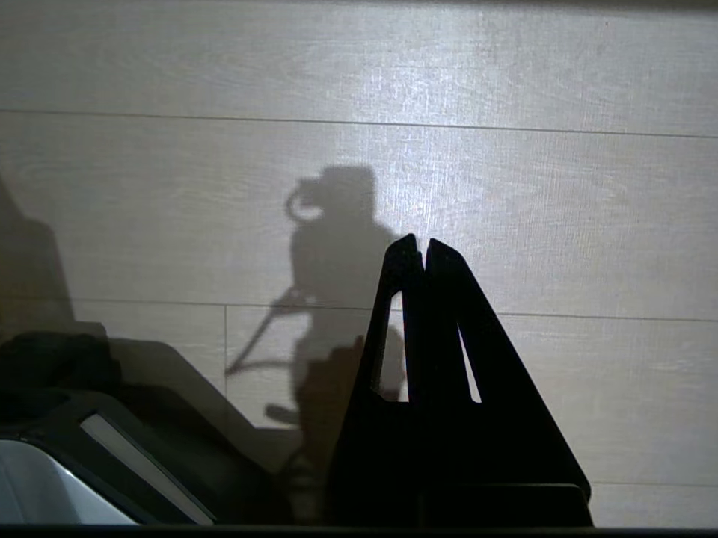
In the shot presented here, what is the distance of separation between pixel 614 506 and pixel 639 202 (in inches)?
13.79

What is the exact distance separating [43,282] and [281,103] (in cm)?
32.2

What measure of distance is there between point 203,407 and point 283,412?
9.0 centimetres

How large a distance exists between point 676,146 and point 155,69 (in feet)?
1.775

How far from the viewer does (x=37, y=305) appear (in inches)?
21.19

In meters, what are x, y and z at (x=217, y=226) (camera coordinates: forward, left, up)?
(0.518, 0.150, 0.046)

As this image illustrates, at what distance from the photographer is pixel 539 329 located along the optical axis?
0.516 m

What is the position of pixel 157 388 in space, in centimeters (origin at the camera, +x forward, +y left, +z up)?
(54.6, 22.4, -13.3)

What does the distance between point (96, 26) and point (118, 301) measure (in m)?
0.281

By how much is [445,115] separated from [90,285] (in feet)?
1.370

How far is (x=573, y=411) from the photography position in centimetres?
52.7

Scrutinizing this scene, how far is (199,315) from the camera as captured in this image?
53.3cm

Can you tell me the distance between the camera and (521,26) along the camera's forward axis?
1.555ft

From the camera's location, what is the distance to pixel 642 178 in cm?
48.8

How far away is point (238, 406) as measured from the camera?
0.545 metres

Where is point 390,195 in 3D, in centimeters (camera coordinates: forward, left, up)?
(50.5, -3.2, 7.7)

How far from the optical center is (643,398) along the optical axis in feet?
1.709

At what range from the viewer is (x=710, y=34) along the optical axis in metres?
0.465
